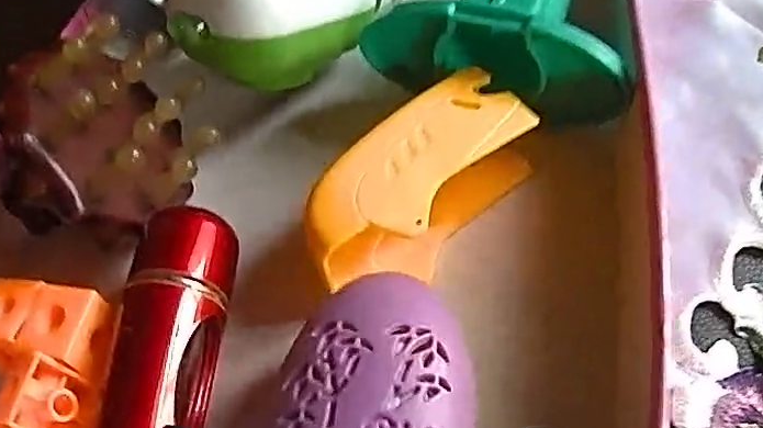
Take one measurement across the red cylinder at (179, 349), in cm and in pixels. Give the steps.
Physical size ≈ 2.5 cm
Endpoints: (116, 338), (218, 357)
Apparent size = sqrt((218 - 116)^2 + (357 - 338)^2) = 104 px
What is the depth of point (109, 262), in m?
0.189
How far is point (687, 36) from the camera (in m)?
0.199
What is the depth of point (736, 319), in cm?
14.9
